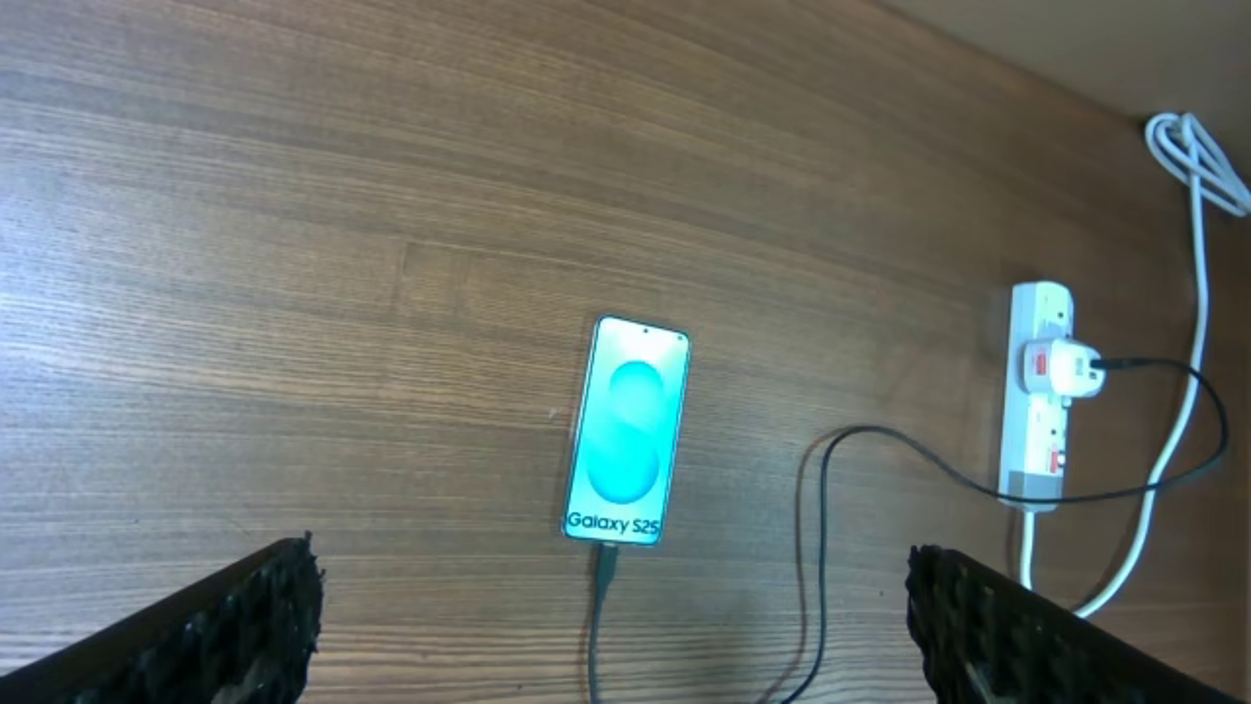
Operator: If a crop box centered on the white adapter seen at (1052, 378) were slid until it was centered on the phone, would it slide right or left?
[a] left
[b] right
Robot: a
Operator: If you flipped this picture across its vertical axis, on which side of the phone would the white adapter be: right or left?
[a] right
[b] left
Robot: b
